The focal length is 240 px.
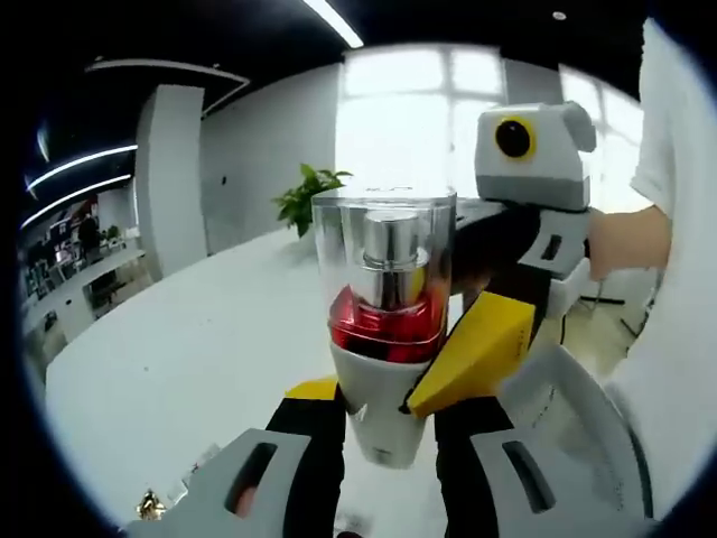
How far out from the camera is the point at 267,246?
112.7 centimetres

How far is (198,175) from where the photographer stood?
1.949 m

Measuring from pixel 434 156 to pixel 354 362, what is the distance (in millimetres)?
2223

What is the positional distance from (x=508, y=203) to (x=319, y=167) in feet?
7.944

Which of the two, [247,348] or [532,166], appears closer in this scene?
[532,166]

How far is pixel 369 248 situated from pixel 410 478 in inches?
10.94

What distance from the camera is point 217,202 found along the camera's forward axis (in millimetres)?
2539

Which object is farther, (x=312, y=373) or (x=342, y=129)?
(x=342, y=129)

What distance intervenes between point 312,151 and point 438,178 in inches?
51.36

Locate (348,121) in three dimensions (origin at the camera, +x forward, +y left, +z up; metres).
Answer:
(1.950, 0.313, 1.514)

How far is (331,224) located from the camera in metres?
0.064

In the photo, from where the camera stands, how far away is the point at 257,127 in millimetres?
2107

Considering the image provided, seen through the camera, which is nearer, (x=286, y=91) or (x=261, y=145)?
(x=286, y=91)

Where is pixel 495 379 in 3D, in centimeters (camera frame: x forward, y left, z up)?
(6.6, -3.7, -3.3)

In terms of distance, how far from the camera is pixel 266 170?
2.295m

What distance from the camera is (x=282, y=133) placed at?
2.100 m

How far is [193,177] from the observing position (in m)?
1.874

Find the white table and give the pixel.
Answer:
[168,370]
